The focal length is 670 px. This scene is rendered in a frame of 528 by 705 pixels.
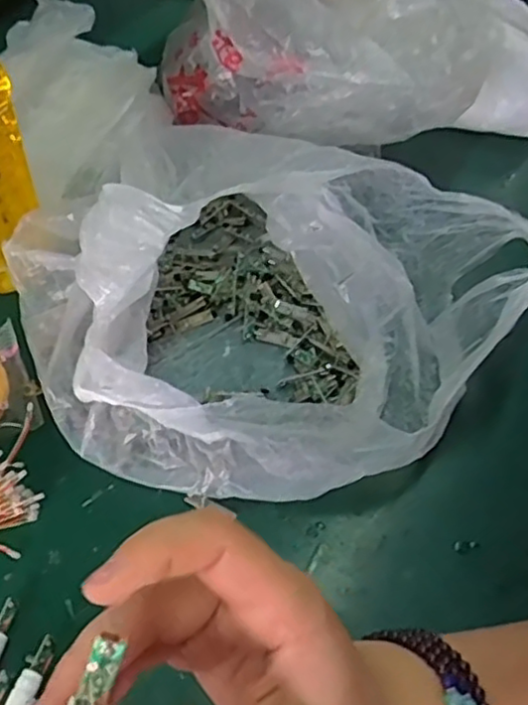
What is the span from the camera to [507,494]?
42.4 centimetres

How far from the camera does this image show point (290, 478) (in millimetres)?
398

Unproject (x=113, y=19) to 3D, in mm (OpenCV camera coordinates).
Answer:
(-215, -474, 947)

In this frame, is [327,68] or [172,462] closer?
[172,462]

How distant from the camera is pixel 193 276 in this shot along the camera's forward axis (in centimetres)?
52.6

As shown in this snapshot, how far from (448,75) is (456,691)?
447 millimetres

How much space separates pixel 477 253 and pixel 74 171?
0.327 metres

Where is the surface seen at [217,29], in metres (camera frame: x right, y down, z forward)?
(-0.040, -0.272, 0.567)

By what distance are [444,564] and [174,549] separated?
0.253 metres

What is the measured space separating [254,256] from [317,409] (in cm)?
19.1

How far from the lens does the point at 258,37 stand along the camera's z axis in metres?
0.547

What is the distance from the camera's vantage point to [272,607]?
0.190 metres

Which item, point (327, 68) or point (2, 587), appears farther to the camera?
point (327, 68)

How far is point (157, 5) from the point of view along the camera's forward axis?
0.925 metres

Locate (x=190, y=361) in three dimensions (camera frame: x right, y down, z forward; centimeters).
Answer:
(-5.3, 0.7, 47.5)

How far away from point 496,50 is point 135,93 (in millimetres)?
331

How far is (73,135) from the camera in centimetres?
56.3

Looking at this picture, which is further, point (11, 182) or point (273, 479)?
point (11, 182)

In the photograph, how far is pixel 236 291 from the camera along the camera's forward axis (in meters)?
0.509

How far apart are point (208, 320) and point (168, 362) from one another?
50 mm

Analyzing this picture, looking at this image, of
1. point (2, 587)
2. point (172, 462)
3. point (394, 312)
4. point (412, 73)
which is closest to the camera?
point (2, 587)

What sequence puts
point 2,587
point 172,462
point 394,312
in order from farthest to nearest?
point 394,312 → point 172,462 → point 2,587

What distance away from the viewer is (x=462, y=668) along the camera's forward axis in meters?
0.255
